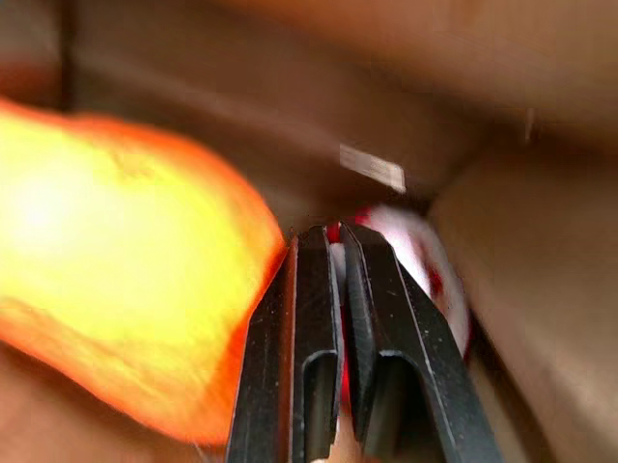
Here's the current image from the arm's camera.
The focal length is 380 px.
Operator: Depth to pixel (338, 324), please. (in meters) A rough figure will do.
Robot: 0.06 m
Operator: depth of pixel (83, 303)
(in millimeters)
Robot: 70 mm
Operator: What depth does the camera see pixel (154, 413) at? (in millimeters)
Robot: 76 mm
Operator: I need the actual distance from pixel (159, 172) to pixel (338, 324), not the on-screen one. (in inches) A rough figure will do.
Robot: 2 in
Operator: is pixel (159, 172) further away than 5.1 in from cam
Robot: No
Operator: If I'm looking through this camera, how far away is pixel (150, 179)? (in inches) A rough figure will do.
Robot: 3 in
